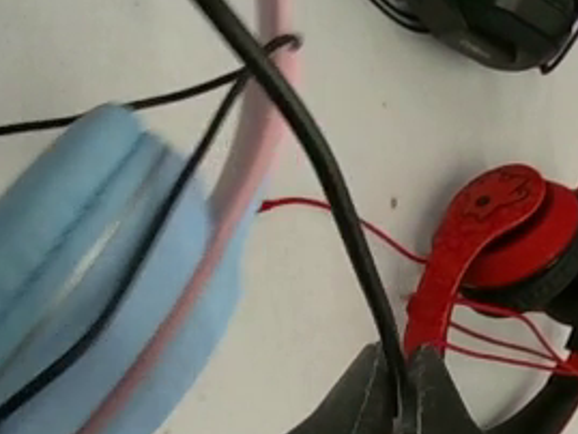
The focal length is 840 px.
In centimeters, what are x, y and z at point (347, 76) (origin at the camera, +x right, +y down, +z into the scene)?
(3.2, -7.6, 46.2)

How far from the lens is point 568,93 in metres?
0.594

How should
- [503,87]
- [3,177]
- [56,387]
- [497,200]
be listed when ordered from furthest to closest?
[503,87], [497,200], [3,177], [56,387]

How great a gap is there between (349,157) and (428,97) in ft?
0.243

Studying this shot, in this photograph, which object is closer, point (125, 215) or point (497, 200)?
point (125, 215)

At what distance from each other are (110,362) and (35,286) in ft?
0.076

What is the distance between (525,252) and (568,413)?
155 millimetres

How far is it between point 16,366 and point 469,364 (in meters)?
0.404

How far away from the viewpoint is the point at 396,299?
490 mm

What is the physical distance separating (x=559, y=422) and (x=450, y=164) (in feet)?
0.617

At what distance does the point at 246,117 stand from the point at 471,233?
27.1 centimetres

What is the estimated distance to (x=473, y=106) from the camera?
1.734ft

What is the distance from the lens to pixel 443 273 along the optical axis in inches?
18.11

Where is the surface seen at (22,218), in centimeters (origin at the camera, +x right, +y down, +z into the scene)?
(-4.9, 0.1, 16.7)

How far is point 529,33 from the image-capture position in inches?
17.83

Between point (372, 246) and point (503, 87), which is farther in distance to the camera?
point (503, 87)

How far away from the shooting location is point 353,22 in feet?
1.522

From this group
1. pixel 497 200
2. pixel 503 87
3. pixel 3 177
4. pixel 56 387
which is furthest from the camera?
pixel 503 87

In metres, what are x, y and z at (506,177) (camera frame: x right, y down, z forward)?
(0.126, -0.023, 0.479)

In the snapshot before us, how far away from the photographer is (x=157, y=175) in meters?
0.181

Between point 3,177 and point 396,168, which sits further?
point 396,168

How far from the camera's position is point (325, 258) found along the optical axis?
0.457 meters

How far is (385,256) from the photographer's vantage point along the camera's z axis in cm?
48.4
